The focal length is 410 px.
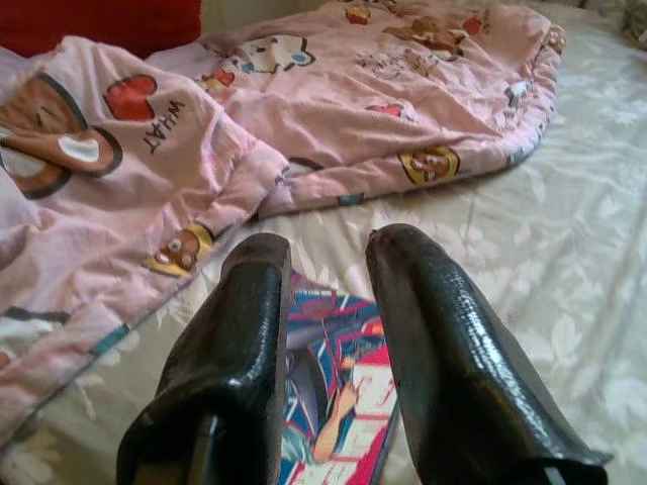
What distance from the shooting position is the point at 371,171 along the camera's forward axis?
513 mm

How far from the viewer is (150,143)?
48.9cm

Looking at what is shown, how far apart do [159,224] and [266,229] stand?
11.5 cm

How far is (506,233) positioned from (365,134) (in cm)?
21.5

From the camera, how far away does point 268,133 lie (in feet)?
1.753

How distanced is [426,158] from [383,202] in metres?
0.081

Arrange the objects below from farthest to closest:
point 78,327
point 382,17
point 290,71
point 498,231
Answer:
point 382,17
point 290,71
point 498,231
point 78,327

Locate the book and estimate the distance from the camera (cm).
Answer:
(345, 394), 32.8 cm

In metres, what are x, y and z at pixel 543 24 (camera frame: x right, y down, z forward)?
(0.456, -0.438, 0.817)

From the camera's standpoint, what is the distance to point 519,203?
20.60 inches

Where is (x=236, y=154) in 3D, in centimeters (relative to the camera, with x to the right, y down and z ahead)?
(-9.7, -9.8, 46.8)

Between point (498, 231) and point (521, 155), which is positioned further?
point (521, 155)

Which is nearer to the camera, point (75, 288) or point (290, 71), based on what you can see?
point (75, 288)

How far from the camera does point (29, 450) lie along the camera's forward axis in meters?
0.327

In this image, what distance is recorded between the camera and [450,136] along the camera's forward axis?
53.1 centimetres

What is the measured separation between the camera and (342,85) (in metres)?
0.723

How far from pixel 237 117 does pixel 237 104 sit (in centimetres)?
2.3

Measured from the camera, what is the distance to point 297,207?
0.489 metres
